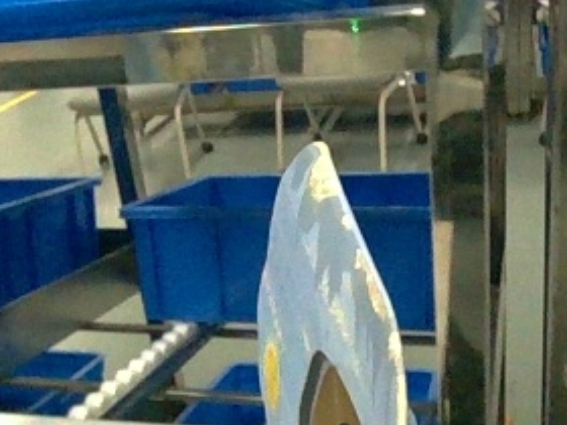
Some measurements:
Comparing the spot at pixel (549, 298) with the spot at pixel (23, 256), the object at greater depth is the spot at pixel (23, 256).
A string stretched from the spot at pixel (559, 207) to the spot at pixel (549, 298) would measure 7.5 centimetres.
The photo places the spot at pixel (69, 47) at a depth of 59.1 centimetres.
Along the camera's viewing axis, the spot at pixel (559, 207) is 56.2 centimetres out.
In terms of distance to the camera, between the spot at pixel (120, 284) and the spot at pixel (438, 81) the larger belongs to the spot at pixel (120, 284).
